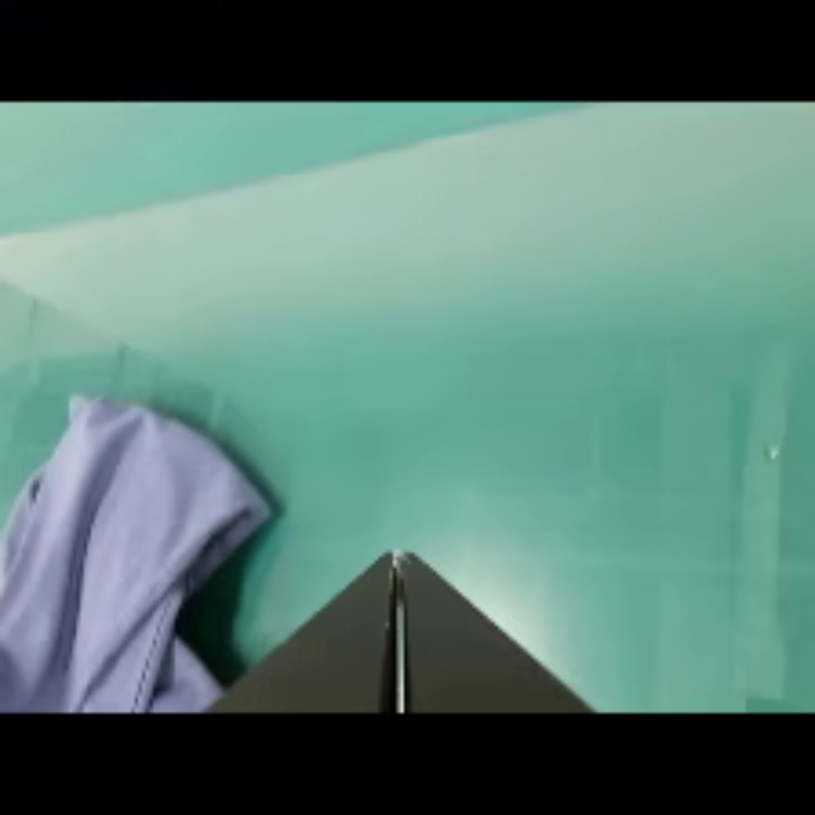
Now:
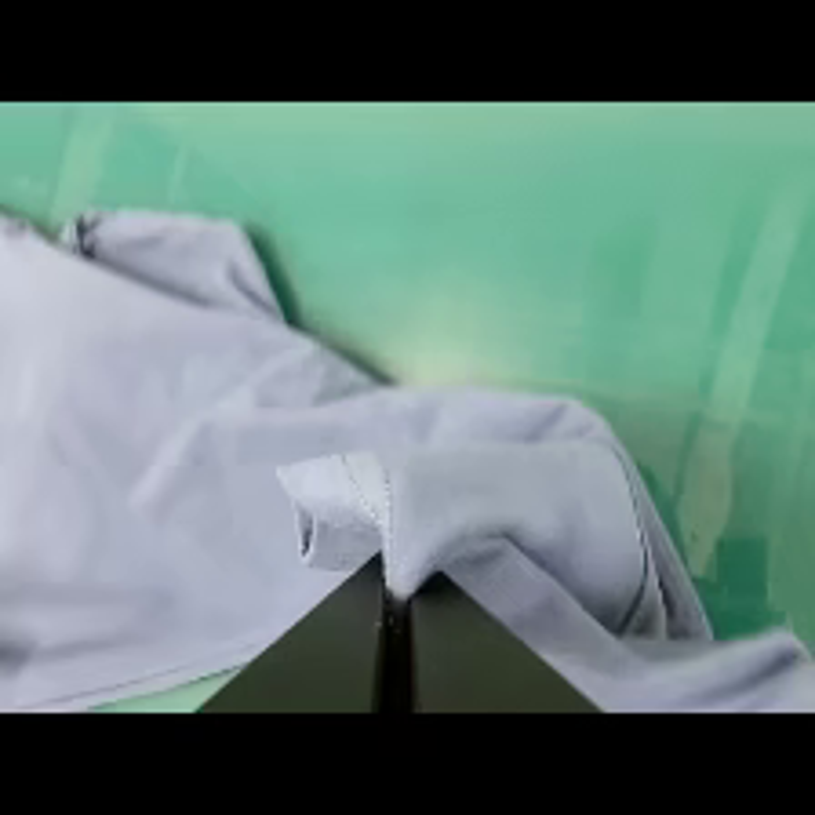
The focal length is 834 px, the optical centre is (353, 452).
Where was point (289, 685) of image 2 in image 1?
on the gripper
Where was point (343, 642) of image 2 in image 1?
on the gripper
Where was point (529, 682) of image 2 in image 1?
on the gripper
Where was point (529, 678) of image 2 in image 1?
on the gripper
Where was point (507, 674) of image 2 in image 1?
on the gripper
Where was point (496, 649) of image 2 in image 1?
on the gripper
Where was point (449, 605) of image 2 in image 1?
on the gripper
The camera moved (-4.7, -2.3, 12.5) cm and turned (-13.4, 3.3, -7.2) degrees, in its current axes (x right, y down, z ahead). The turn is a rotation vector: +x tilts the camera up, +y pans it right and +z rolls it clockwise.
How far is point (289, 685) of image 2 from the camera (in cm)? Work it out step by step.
In image 1: it moves with the camera, so can't triangulate
Depth by eye ≈ 11.1 cm
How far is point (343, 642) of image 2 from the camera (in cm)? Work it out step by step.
In image 1: it moves with the camera, so can't triangulate
Depth by eye ≈ 12.4 cm
